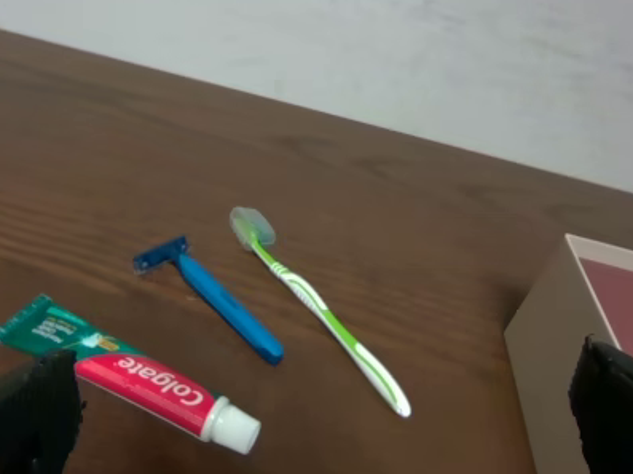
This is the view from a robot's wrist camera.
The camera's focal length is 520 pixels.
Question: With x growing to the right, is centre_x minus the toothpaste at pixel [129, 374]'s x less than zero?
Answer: No

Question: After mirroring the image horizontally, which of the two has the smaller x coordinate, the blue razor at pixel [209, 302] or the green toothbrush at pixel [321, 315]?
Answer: The green toothbrush

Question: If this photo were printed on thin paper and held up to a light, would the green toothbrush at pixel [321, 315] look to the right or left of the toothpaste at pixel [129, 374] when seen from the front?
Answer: Right

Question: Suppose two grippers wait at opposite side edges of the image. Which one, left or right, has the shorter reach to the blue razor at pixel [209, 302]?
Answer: Left

